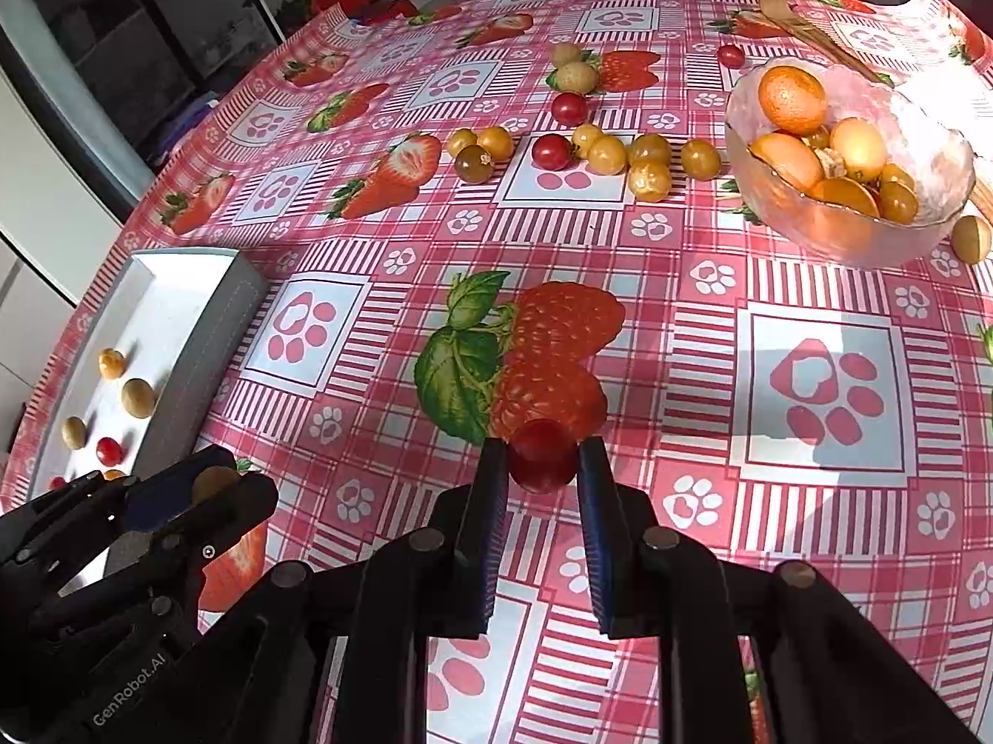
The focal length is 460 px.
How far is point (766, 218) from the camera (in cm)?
17.4
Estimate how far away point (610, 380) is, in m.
0.171
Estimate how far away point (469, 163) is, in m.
0.239
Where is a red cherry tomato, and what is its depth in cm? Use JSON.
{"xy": [542, 455], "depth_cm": 12.1}
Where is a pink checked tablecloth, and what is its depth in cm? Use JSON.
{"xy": [811, 292], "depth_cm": 16.9}
